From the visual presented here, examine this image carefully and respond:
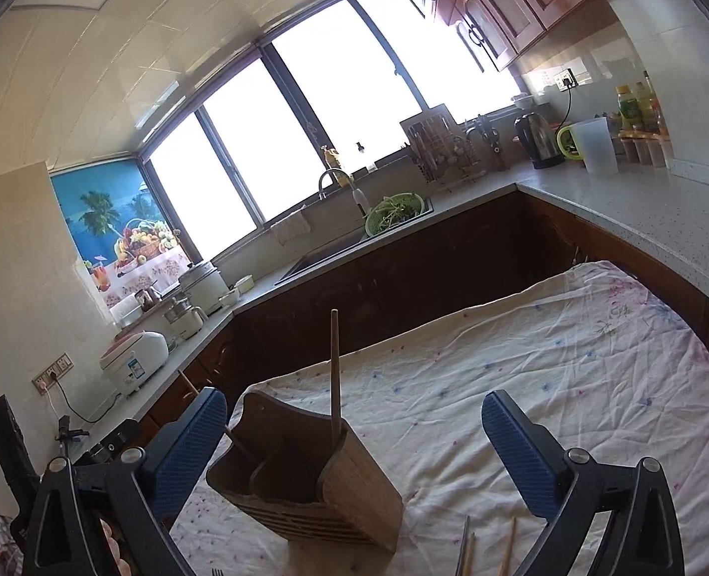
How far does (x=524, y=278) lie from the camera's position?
1139mm

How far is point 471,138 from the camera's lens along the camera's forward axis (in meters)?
1.31

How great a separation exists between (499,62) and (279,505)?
1633 millimetres

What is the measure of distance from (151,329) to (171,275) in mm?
607

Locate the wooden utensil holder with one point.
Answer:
[314, 488]

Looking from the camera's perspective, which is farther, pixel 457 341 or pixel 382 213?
pixel 382 213

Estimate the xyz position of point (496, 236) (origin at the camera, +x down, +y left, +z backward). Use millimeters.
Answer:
(-207, -556, -1105)

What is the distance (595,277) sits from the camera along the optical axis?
0.38 meters

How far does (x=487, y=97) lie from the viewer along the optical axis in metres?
1.45

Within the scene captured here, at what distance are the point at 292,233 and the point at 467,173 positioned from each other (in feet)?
3.52

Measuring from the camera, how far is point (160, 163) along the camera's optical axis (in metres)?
2.02

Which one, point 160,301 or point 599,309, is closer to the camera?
point 599,309

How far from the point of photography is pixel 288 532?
246mm

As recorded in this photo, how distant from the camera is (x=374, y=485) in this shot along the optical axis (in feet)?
0.74

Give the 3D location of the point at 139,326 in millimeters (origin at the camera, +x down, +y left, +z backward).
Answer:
(209, 1246, -1461)

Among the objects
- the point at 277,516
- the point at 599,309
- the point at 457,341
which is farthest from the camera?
the point at 457,341

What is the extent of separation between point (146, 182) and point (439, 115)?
7.285 feet

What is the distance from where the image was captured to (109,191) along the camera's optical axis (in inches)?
63.44
